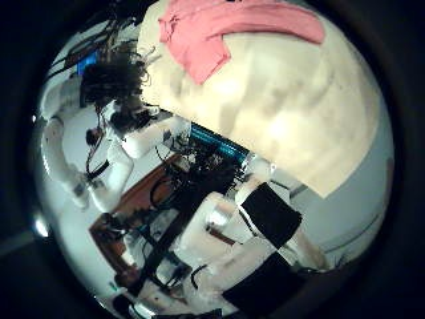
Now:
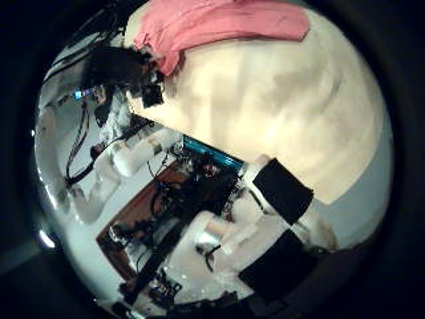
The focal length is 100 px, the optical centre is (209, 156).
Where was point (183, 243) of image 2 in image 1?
[193, 220]
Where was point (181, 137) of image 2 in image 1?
[189, 126]
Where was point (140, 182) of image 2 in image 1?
[137, 173]
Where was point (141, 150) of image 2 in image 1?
[151, 134]
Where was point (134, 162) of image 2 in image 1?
[144, 144]
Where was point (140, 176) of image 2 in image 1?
[138, 167]
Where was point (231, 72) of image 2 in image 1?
[245, 71]
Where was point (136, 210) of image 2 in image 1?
[134, 200]
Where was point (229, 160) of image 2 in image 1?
[233, 150]
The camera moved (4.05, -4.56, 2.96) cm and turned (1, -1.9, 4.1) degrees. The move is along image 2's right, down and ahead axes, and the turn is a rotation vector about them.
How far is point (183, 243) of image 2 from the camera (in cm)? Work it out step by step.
Same point in image 1: (193, 220)
Lens distortion: too large to triangulate
Depth by eye ≈ 18.1 cm
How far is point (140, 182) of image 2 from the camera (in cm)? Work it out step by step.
Same point in image 1: (137, 173)
Lens distortion: too large to triangulate
Depth by eye ≈ 145.8 cm
